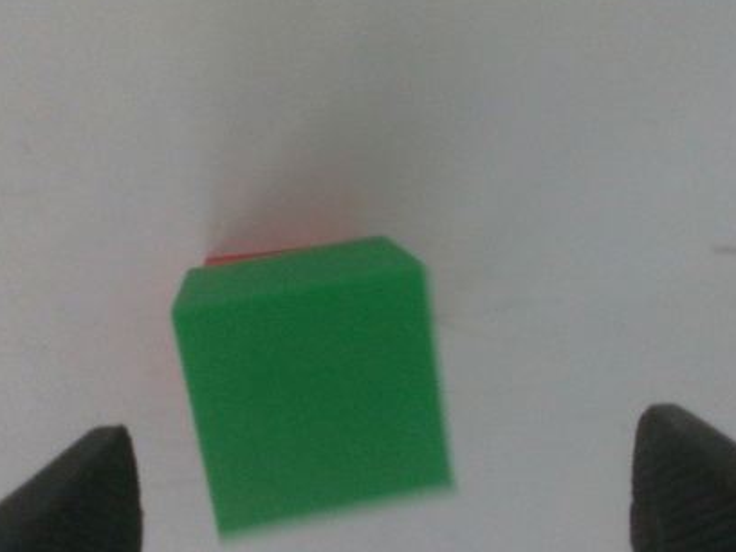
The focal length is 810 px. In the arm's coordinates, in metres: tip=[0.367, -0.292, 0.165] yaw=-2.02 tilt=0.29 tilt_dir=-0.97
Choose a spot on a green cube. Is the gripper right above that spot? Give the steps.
Green cube: at (311, 381)
Where the gripper would land: (367, 402)
Gap right in the picture ~ -0.010 m
Gap up in the picture ~ 0.005 m
Picture right, in the arm's axes = (cos(yaw), sin(yaw)) = (cos(-2.02), sin(-2.02)) = (-0.434, -0.901)
Picture up, in the arm's axes = (-sin(yaw), cos(yaw)) = (0.901, -0.434)
Move = gap right * picture right + gap up * picture up = -0.010 * (-0.434, -0.901) + 0.005 * (0.901, -0.434) = (0.009, 0.007) m
Goal = tip + move = (0.367, -0.292) + (0.009, 0.007) = (0.376, -0.285) m
Length of the move = sqrt(0.009**2 + 0.007**2) = 0.011 m
Lined up (within 0.02 m)? 0.011 < 0.02, so yes
